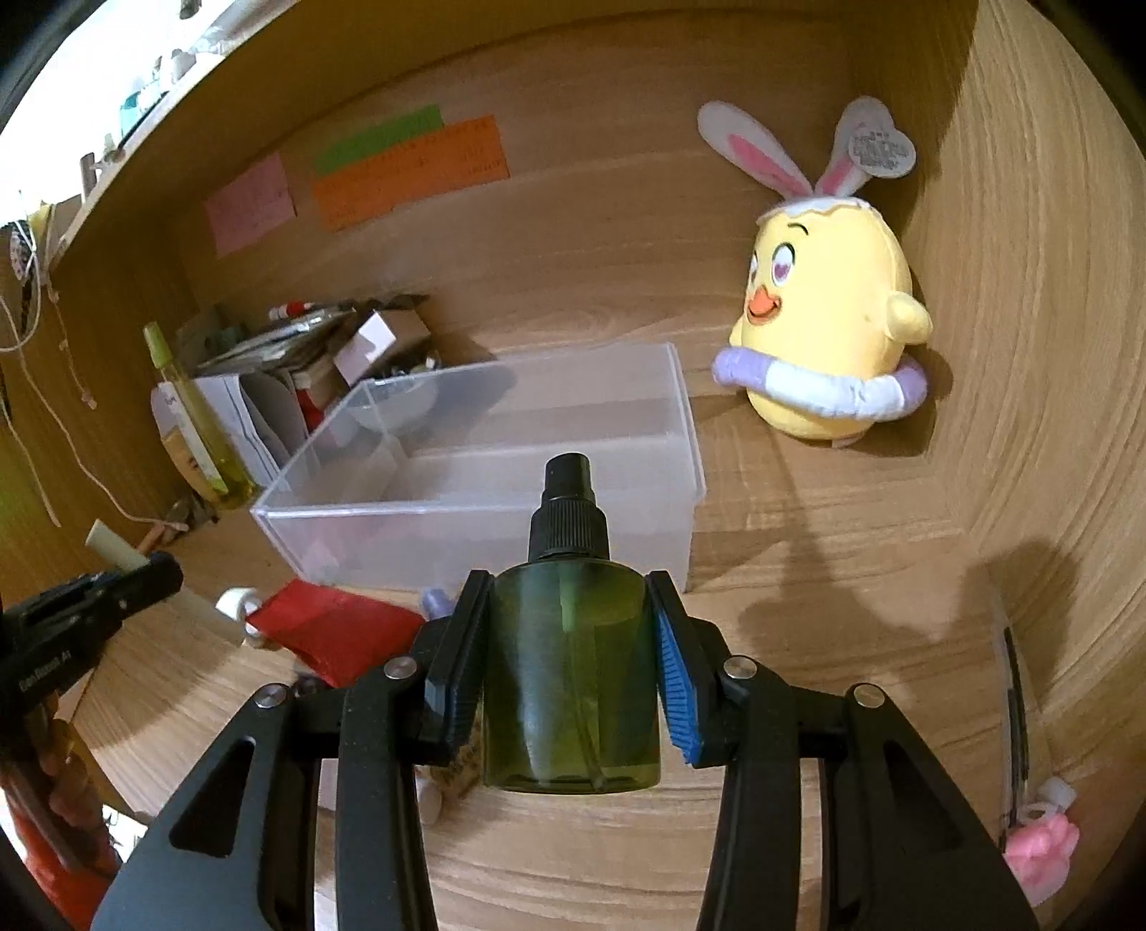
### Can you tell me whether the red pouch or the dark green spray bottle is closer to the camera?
The dark green spray bottle

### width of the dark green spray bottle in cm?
~3.8 centimeters

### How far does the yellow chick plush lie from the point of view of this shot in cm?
~22.3 centimeters

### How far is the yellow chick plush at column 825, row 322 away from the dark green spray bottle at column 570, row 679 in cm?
~24.9 centimeters

